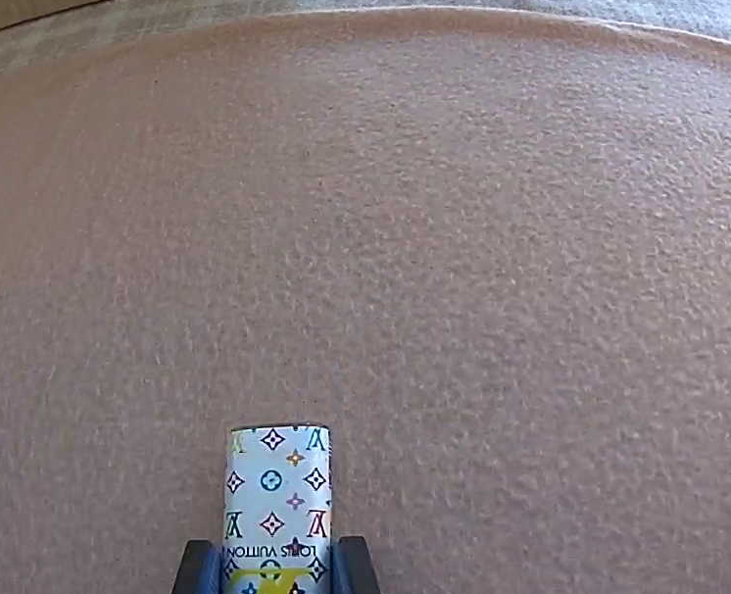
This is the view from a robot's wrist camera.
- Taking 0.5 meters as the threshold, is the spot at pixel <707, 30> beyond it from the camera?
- no
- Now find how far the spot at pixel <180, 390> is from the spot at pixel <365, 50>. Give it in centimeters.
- around 14.1 centimeters
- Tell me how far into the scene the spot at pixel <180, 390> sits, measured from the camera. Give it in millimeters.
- around 145 millimeters
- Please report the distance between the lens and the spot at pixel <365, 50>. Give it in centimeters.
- around 21.1 centimeters
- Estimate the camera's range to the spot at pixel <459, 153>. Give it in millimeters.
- around 179 millimeters
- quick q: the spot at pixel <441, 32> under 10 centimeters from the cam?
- no
